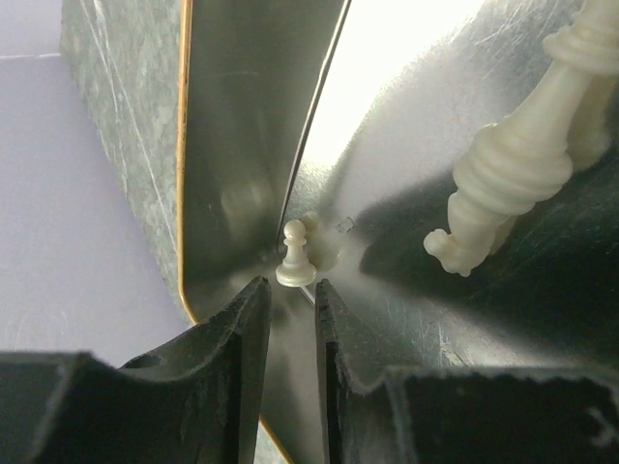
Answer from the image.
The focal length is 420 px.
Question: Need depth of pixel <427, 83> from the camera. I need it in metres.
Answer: I'd say 0.103 metres.

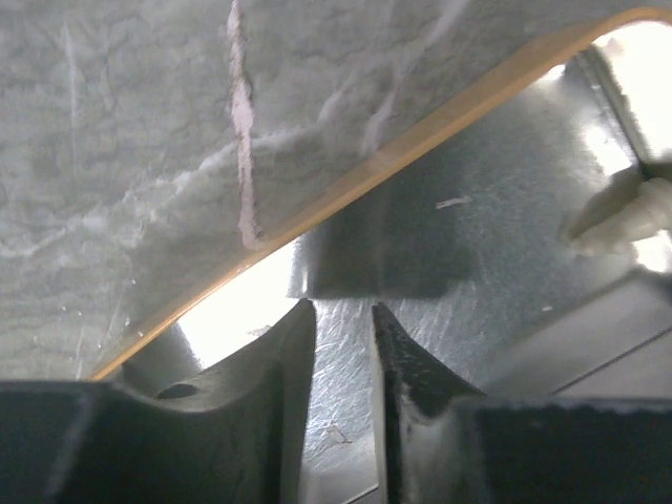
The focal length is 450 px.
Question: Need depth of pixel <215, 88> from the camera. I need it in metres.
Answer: I'd say 0.143 metres.

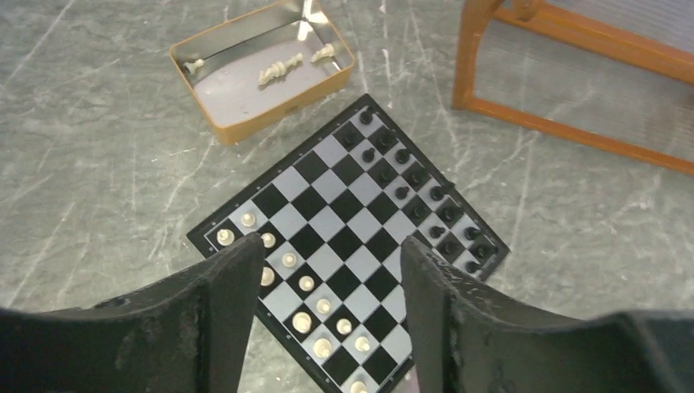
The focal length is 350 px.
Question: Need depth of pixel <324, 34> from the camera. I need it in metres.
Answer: I'd say 0.471 metres.

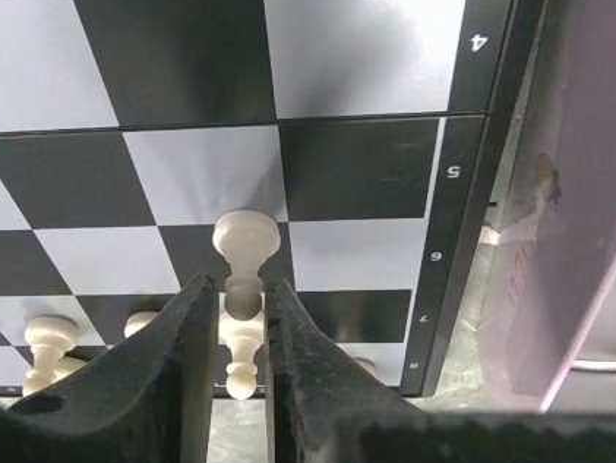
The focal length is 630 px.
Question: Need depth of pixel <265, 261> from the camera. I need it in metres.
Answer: I'd say 0.163 metres.

